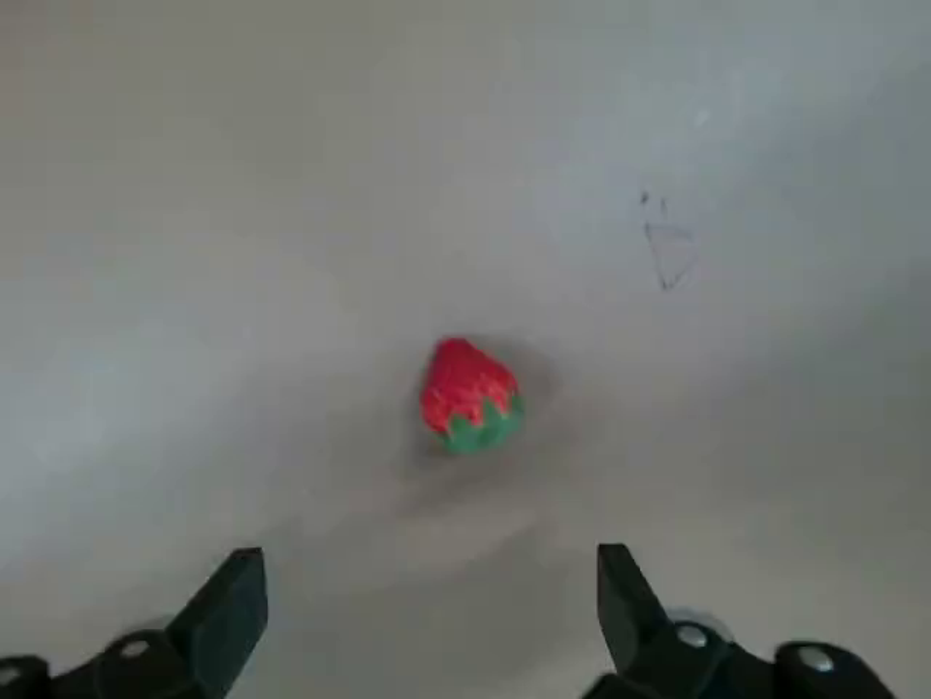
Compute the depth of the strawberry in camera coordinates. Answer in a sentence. That's 0.170 m.
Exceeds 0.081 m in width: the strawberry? Nope.
